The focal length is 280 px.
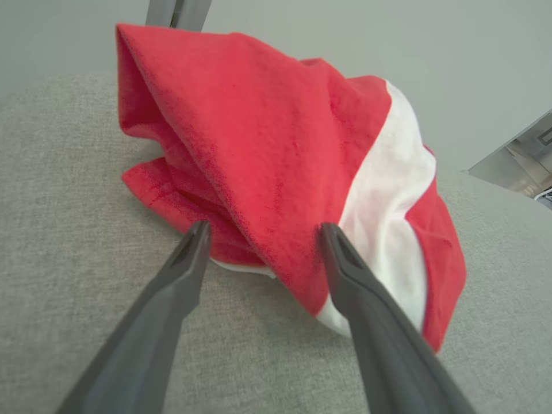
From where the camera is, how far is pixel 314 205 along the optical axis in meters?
0.10

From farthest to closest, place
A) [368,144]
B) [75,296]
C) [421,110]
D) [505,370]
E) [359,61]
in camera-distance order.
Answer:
[421,110]
[359,61]
[505,370]
[368,144]
[75,296]

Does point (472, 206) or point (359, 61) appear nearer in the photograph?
point (472, 206)

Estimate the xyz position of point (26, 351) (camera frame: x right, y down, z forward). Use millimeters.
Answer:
(-84, 49, 86)

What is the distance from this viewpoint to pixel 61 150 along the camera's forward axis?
13.7 centimetres

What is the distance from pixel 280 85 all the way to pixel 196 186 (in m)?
0.05

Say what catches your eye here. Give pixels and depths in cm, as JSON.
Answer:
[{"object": "seat", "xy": [31, 287], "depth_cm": 9.7}]

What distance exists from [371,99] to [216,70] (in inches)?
2.75

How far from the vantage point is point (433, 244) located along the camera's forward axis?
114 millimetres

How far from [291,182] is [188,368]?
0.08 metres

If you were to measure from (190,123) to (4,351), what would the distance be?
0.10m

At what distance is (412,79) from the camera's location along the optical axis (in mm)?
606

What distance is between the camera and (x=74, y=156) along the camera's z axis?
13.7cm

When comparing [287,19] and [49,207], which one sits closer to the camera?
[49,207]

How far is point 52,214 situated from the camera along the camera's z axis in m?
0.12

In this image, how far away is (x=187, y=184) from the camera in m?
0.12

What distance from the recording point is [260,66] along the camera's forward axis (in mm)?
111

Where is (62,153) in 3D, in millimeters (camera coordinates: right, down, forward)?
(-110, -28, 137)
